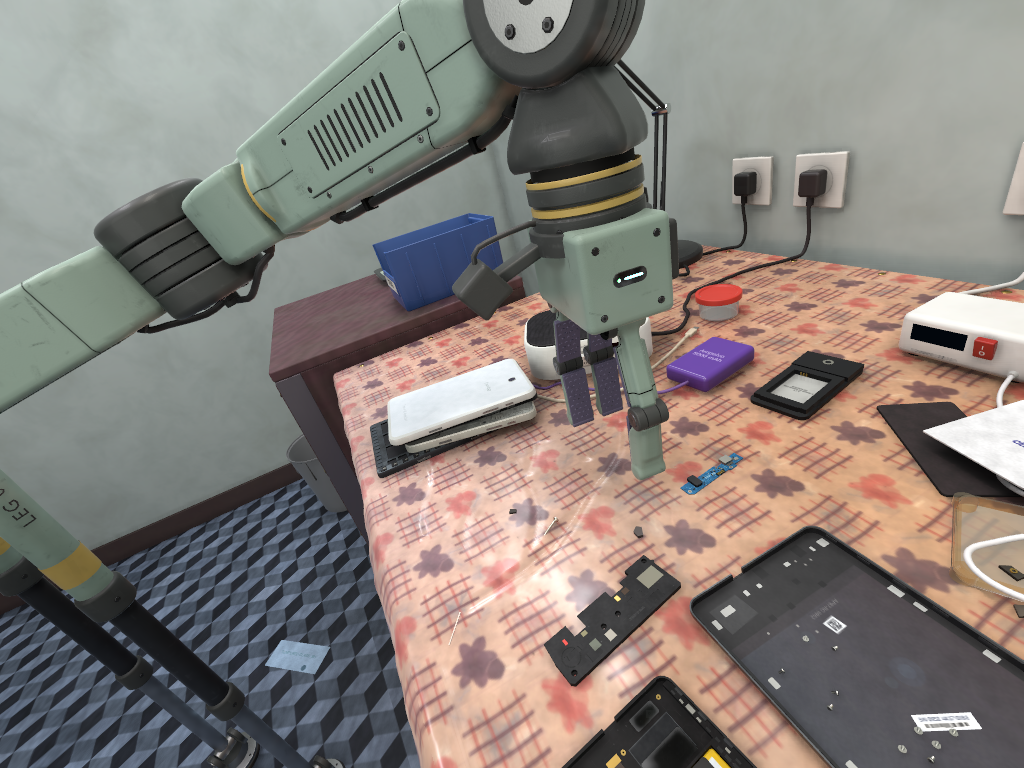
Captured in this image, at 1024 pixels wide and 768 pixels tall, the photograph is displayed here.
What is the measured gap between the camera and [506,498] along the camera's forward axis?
455 mm

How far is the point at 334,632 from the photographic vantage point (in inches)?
49.43

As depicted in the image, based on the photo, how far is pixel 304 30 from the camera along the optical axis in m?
1.420

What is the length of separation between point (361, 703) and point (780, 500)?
3.683 feet

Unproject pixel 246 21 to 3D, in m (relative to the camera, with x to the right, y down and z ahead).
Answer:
(-0.798, -1.090, 1.357)

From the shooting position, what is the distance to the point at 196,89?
1.365m

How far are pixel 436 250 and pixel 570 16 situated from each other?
74.2 cm

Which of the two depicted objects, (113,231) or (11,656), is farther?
(11,656)

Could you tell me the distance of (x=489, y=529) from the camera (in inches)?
16.74

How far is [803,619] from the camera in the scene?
29.4 centimetres

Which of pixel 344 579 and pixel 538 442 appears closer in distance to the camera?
pixel 538 442

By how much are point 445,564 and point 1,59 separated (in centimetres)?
181.4

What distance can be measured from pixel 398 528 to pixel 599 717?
25.3 cm

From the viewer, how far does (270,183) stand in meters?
0.319

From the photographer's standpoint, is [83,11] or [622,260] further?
[83,11]

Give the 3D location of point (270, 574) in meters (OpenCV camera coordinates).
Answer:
(-0.804, 0.635, 1.503)

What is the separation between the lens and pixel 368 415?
2.212 feet

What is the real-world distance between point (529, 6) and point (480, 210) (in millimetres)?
1766

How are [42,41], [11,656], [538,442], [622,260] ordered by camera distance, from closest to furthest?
1. [622,260]
2. [538,442]
3. [42,41]
4. [11,656]

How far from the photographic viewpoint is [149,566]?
168.5 cm

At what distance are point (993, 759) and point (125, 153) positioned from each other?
6.544 ft

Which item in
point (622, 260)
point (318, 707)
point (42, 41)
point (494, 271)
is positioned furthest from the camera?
point (42, 41)

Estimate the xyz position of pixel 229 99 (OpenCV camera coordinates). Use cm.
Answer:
(-88.0, -88.6, 140.5)
